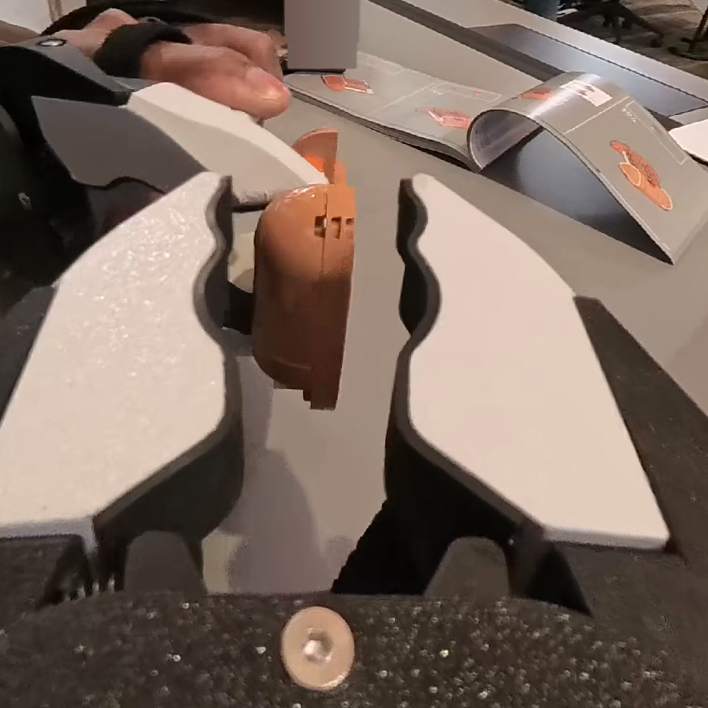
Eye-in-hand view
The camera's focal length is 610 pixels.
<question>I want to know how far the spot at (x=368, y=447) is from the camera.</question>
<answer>9.7 inches.</answer>
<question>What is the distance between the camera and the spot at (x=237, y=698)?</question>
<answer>2.1 inches.</answer>
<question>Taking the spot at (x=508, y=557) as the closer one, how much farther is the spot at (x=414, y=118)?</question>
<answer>14.7 inches.</answer>
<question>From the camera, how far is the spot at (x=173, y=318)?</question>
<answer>3.4 inches.</answer>
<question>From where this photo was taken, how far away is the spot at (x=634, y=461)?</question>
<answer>3.0 inches.</answer>
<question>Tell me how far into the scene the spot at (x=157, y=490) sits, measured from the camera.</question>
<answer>2.7 inches.</answer>
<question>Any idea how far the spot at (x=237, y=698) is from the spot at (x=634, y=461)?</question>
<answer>1.9 inches.</answer>
